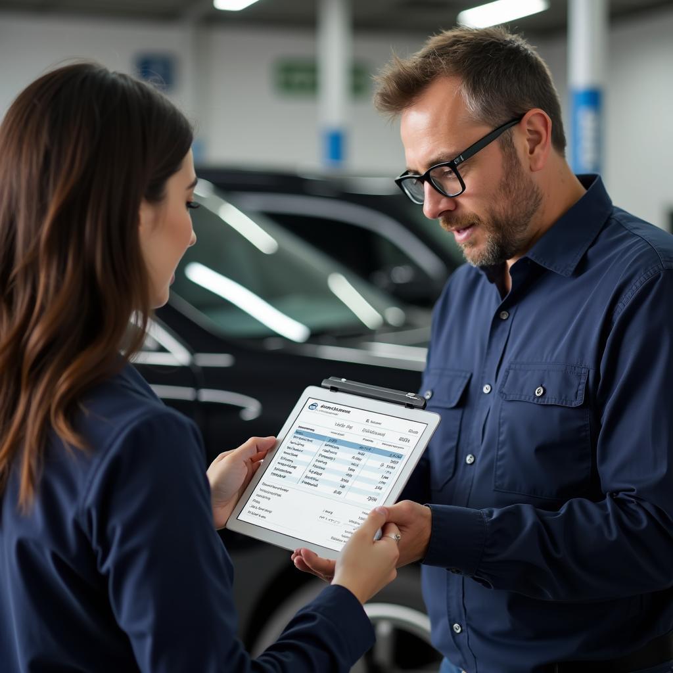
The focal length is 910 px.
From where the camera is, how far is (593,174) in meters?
1.76

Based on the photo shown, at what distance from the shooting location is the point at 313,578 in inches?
99.2

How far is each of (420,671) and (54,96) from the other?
78.5 inches

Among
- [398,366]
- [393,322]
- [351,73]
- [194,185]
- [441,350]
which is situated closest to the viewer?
[194,185]

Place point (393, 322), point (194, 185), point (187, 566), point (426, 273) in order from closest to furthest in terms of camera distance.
point (187, 566)
point (194, 185)
point (393, 322)
point (426, 273)

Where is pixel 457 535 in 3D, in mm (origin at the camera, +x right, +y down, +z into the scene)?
(194, 318, 1453)

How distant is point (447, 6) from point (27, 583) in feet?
45.0

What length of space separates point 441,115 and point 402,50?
1.26 feet

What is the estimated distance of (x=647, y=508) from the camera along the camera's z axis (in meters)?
1.40

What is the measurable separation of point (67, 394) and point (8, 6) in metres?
14.0

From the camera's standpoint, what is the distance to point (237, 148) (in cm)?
1487

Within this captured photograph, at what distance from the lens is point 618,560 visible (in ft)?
4.62

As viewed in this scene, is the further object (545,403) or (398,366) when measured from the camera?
(398,366)

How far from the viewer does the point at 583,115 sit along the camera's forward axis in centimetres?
814

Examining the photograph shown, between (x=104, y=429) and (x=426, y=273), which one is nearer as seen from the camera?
(x=104, y=429)

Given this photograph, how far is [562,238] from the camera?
164 centimetres

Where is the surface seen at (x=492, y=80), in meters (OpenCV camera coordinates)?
(0.29, -0.48, 1.69)

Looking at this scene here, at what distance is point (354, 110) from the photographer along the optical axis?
608 inches

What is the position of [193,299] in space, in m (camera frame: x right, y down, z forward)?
(-0.45, -0.12, 2.88)

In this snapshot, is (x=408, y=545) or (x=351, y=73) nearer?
(x=408, y=545)

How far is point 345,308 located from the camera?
3.19 metres

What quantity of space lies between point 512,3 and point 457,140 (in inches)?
477

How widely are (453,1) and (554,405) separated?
41.7 ft
